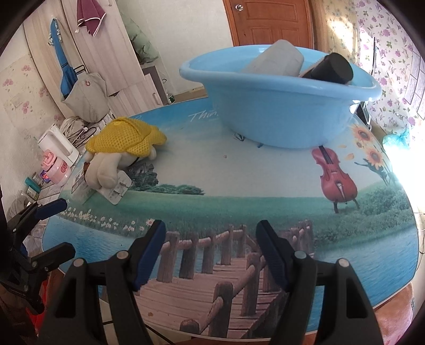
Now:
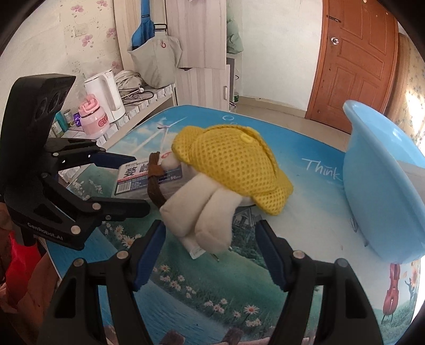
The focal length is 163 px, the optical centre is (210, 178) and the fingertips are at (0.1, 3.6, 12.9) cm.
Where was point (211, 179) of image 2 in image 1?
[103, 152]
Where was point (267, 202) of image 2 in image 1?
[135, 149]
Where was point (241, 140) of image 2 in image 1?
[113, 126]
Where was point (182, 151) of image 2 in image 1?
[90, 147]
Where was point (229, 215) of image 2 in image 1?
[111, 163]
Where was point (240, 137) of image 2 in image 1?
[113, 125]
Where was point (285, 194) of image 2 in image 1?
[149, 140]
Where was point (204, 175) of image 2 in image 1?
[100, 152]
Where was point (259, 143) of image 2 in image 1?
[125, 122]
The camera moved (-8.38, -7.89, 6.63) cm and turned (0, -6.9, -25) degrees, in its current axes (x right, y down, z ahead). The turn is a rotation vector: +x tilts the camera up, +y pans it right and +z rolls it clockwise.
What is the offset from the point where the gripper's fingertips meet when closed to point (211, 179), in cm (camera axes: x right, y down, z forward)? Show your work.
Match in image 1: (103, 152)
Lens distortion: too large to triangulate
Depth by eye ~ 11.0 cm
Right of the camera = (x - centre x) * depth / focal length = (211 - 210) * 11.0 / 163 = 0.1 cm
Down from the camera = (y - centre y) * depth / focal length = (179 - 178) * 11.0 / 163 = 0.1 cm
From the fingertips = (right, down, depth) - fingertips = (0.1, 0.1, 11.0) - (0.1, 3.6, 12.9) = (0.0, -3.5, -1.9) cm
Between the fingers? no
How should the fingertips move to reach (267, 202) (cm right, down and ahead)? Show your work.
Match in image 1: (135, 149)
Lens distortion: too large to triangulate
Depth by eye ~ 11.1 cm
Right of the camera ~ 4.1 cm
Down from the camera ~ 1.7 cm
From the fingertips = (right, down, depth) - fingertips = (4.1, 1.7, 11.1) - (0.1, 3.6, 12.9) = (4.0, -1.9, -1.8) cm
Between the fingers? no
